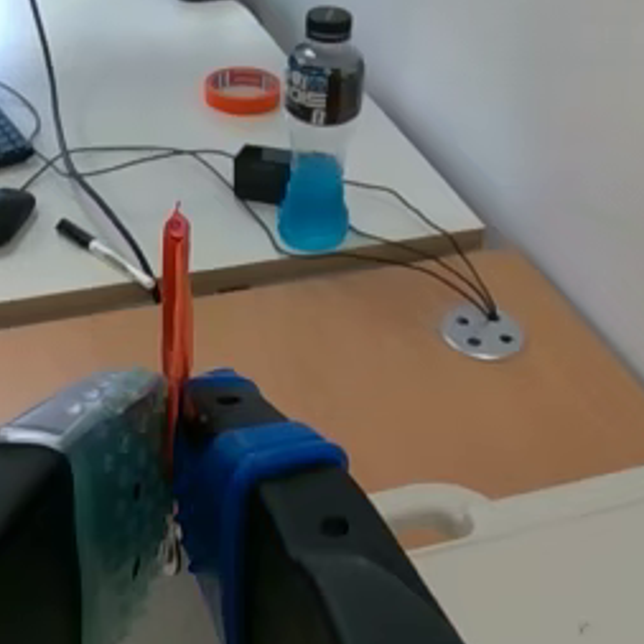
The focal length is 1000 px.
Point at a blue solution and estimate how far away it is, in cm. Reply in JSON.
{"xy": [314, 225], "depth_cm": 96.2}
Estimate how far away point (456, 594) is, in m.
0.41
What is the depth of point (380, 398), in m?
0.82
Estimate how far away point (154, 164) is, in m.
1.07
